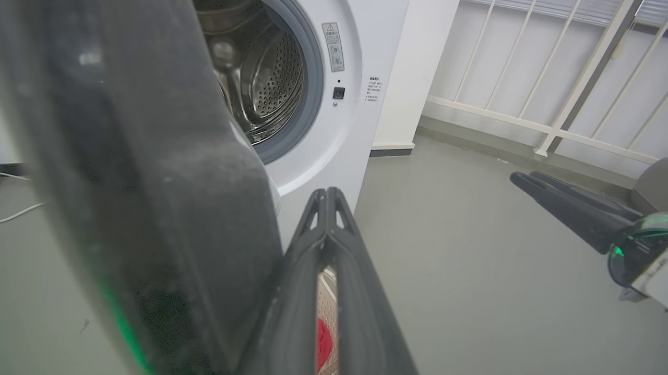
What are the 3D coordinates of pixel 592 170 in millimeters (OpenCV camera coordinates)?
(1663, -64, 1560)

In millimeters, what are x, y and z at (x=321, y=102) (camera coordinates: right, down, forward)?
(-23, -154, 507)

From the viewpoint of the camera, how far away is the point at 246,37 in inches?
28.66

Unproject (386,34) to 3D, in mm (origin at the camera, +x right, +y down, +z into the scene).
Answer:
(98, -263, 455)

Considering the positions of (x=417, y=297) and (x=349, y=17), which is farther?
(x=417, y=297)

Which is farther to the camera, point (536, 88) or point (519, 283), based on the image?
point (536, 88)

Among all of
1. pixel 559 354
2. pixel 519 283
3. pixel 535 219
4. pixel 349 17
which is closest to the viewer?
pixel 349 17

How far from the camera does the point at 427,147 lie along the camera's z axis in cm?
161.8

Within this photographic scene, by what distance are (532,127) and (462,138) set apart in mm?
464

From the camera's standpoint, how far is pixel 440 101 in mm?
1674

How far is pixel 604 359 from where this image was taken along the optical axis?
596mm

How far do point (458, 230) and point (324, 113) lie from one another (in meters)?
0.739

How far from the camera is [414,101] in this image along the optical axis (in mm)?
1283

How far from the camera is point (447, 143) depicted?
1712 millimetres

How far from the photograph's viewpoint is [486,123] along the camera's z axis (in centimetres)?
175.3

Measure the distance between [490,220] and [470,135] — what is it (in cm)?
88.2

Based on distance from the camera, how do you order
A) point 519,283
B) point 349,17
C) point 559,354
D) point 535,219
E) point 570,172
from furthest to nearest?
point 570,172, point 535,219, point 519,283, point 559,354, point 349,17

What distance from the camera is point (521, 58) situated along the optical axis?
1506 millimetres

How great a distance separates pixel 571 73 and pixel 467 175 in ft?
3.055

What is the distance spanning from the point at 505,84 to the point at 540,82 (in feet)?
0.632

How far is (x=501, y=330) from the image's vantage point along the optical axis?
64.3cm

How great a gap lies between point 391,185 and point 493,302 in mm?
593

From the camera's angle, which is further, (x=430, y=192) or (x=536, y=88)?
(x=536, y=88)
